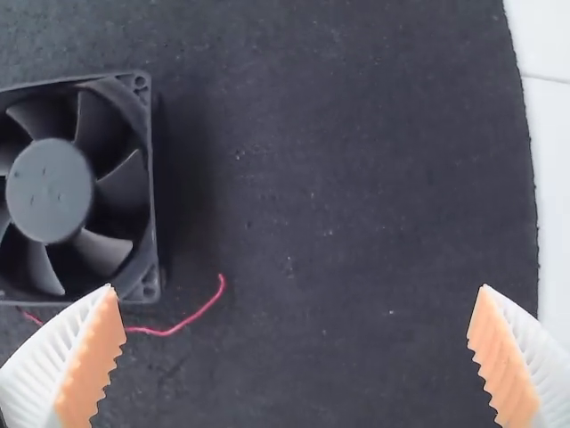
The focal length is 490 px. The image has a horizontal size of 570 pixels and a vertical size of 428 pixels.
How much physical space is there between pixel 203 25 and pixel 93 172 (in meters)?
0.09

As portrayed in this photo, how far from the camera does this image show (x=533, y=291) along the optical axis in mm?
250

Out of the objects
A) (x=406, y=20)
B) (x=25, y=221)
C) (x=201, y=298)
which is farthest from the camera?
(x=406, y=20)

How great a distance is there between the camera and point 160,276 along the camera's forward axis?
18.9 centimetres

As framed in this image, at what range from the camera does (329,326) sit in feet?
0.74

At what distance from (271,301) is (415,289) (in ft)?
0.23

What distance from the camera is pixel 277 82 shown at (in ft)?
0.74

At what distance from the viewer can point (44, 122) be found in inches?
7.07

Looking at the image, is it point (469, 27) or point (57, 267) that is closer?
point (57, 267)

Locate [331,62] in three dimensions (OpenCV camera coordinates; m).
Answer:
(0.019, -0.079, 0.230)

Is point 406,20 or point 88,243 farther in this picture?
point 406,20

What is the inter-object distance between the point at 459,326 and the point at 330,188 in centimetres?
10.0

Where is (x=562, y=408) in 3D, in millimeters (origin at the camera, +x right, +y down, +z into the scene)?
(57, 39, 81)

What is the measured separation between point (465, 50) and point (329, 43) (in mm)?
80

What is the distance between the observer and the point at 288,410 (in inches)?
8.78

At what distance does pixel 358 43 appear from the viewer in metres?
0.23

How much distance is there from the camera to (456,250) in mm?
240

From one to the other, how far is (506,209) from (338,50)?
0.12 m

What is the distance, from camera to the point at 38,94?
0.575ft

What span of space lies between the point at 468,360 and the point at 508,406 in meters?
0.15

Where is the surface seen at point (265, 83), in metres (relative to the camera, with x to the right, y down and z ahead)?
(-0.012, -0.066, 0.223)

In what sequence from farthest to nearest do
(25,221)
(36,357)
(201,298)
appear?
(201,298) > (25,221) > (36,357)

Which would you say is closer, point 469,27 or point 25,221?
point 25,221
